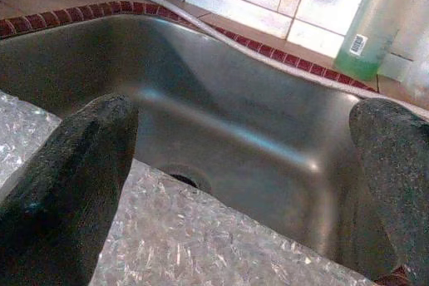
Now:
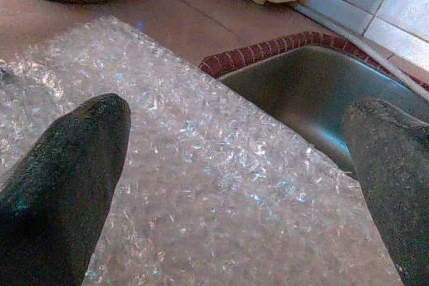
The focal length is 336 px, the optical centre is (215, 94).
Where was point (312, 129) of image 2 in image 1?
[149, 95]
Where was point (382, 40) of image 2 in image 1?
[200, 2]
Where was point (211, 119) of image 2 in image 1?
out of view
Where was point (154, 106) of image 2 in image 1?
out of view
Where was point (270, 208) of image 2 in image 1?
out of view
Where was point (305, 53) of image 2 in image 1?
[115, 22]
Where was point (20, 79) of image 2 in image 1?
out of view
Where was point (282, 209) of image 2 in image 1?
out of view
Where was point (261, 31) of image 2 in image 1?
[55, 4]
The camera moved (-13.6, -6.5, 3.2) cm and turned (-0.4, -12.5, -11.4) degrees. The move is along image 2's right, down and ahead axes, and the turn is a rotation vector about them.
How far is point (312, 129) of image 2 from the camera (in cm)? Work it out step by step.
In image 1: (149, 95)
Lens distortion: small
Corrected for the turn = (149, 95) rotated by (0.4, 12.5, 11.4) degrees = (224, 87)
Parallax in x = 224 - 312 = -88 px
Pixels from centre = 224 - 215 = 9 px
Depth = (focal length * move right - pixels from centre * move ahead) / parallax = (336 * (-13.6) - 9 * 3.2) / (-88) = (-4569.6 - 28.8) / (-88) = -4598.4 / (-88) = 52.3 cm
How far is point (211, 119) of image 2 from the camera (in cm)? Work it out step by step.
In image 1: out of view, so can't triangulate
Depth ≈ 16.7 cm
